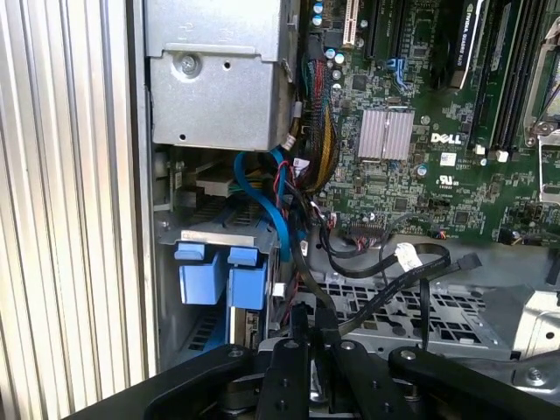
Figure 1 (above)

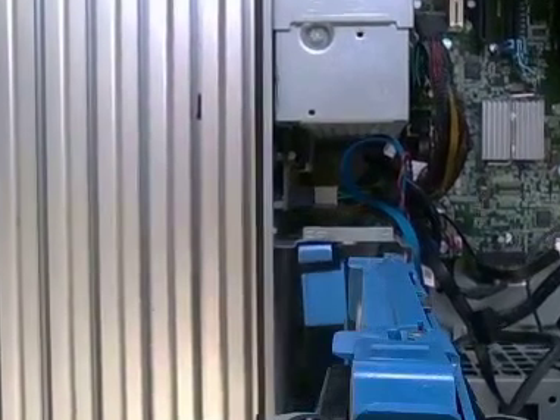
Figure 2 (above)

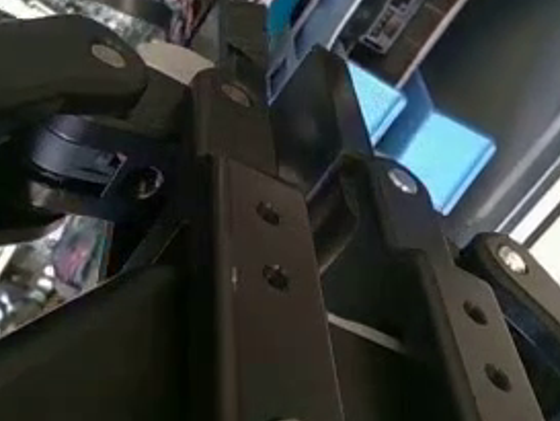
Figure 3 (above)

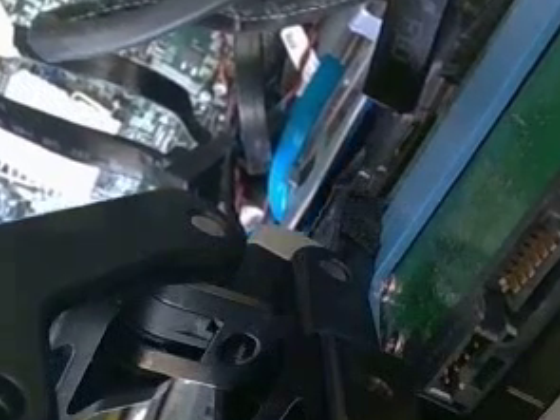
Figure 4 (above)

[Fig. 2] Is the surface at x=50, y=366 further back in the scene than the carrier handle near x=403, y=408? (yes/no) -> Yes.
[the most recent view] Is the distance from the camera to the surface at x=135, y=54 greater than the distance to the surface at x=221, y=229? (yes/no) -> Yes.
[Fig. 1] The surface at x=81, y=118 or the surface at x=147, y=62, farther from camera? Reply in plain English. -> The surface at x=81, y=118 lies farther out.
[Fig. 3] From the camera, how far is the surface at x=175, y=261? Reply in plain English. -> About 95 millimeters.
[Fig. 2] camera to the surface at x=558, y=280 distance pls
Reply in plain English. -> 247 millimeters, roughly.
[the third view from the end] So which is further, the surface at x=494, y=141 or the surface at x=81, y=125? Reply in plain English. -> The farther one is the surface at x=81, y=125.
